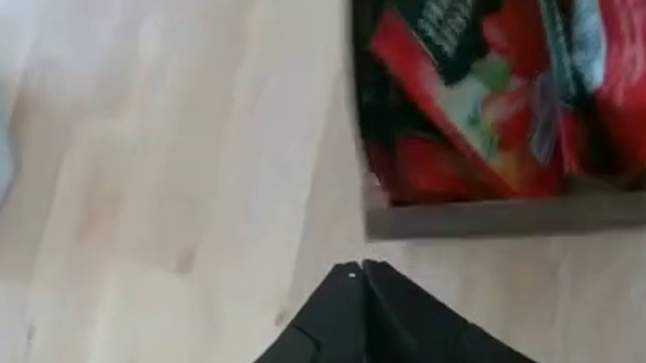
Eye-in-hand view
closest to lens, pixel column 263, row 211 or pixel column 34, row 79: pixel column 263, row 211
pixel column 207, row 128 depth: 0.235 m
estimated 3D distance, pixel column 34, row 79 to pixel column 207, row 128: 0.124 m
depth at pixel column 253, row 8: 0.238 m
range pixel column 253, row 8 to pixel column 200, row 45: 0.031 m
